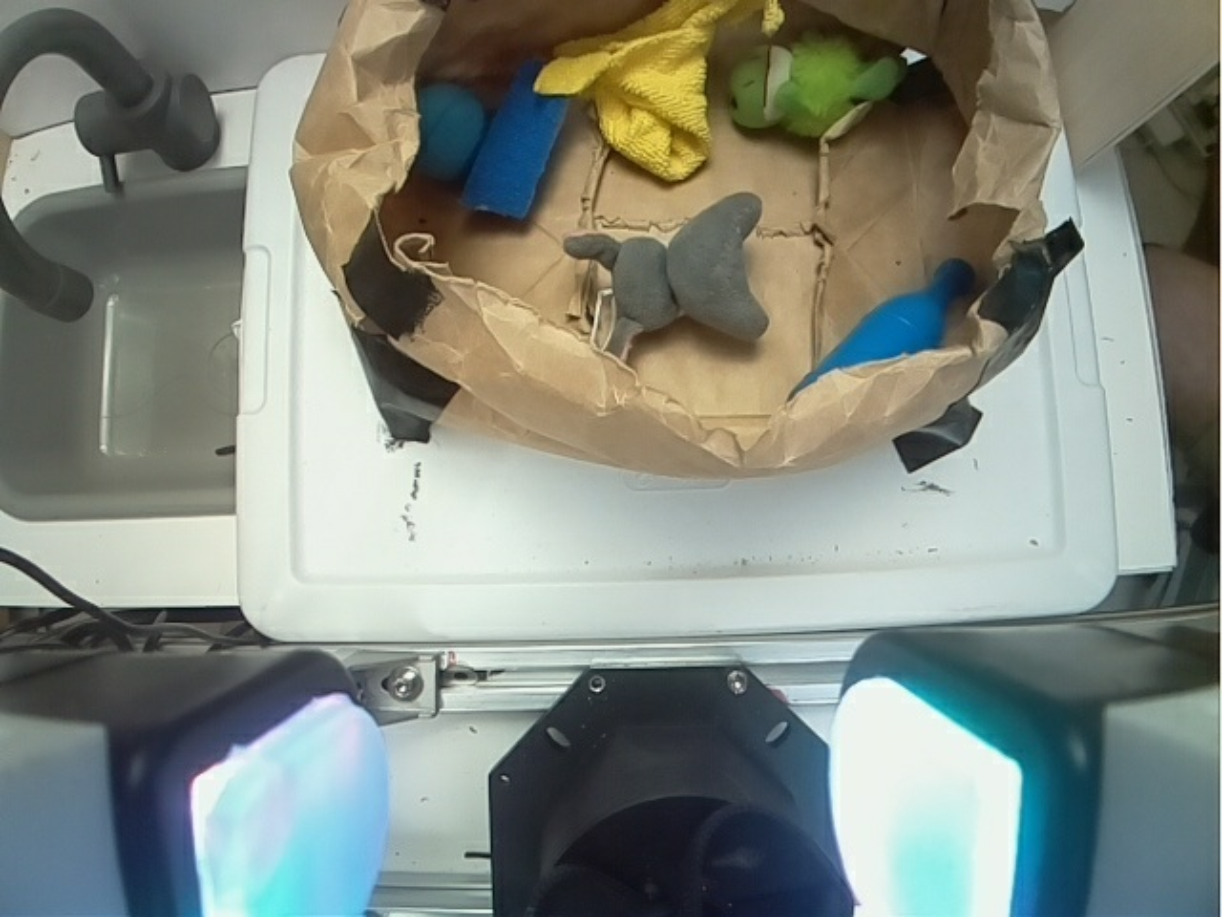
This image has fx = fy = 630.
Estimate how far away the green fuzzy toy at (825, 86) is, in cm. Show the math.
Actual size ≈ 7.1 cm
Endpoints: (730, 79), (890, 92)
Size in pixels = √((890 - 730)² + (92 - 79)²) = 161 px
Distance = focal length × actual size / size in pixels = 630 × 7.1 / 161 = 27.8 cm
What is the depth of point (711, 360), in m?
0.287
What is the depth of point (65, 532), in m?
0.303
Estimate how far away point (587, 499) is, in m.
0.285
